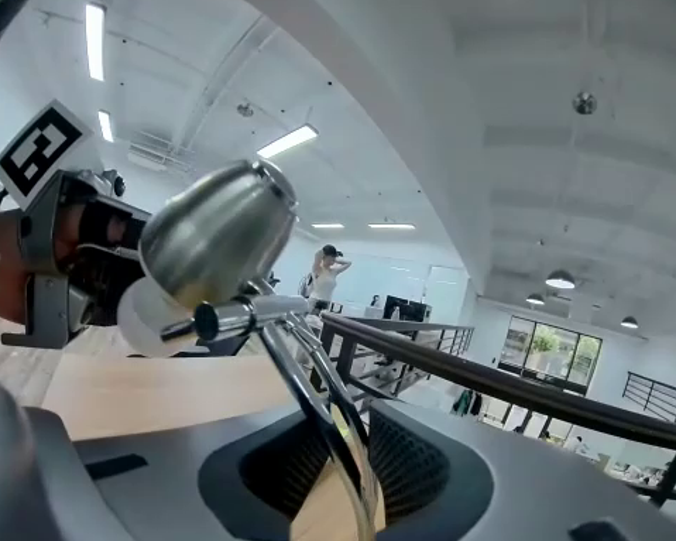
Which has the larger distance to the camera, the surface at column 490, row 307 or the surface at column 432, row 300? Answer: surface at column 490, row 307
At what distance from the camera does the surface at column 549, row 359 appear? Measure in metres. Digits only. Answer: 4.7
I'd like the distance from the camera to the surface at column 510, row 171. Measure in metres. Digits only. Answer: 2.7
Is it more than 9.8 m from the camera to the surface at column 527, row 372? Answer yes or no. Answer: no
the camera and the surface at column 549, row 345 more than 3.1 m apart? Answer yes or no. Answer: yes
what depth is the surface at column 456, row 208 at
Measure in metres. Digits only. Answer: 2.1
